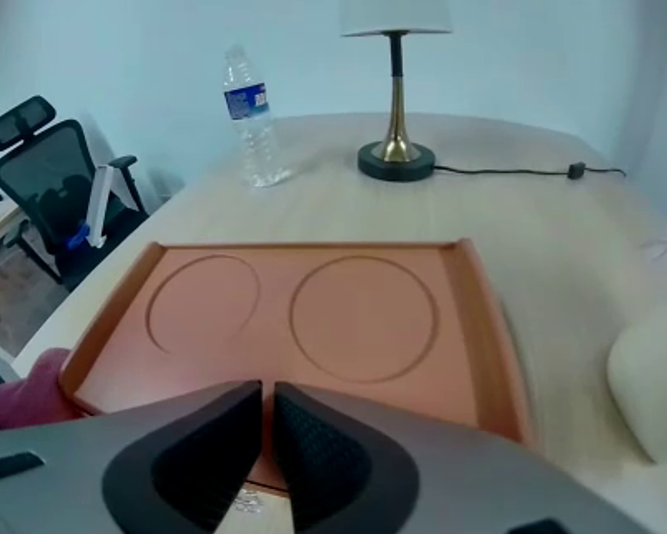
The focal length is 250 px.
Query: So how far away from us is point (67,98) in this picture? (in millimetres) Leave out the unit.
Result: 723
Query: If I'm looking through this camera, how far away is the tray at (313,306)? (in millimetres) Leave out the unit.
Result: 144
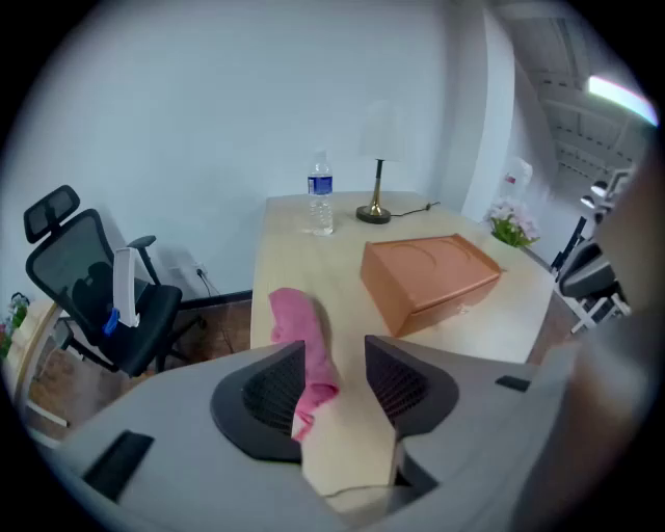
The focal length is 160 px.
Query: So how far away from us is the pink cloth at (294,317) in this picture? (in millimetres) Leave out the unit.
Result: 196
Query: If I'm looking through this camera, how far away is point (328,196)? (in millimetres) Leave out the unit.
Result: 386
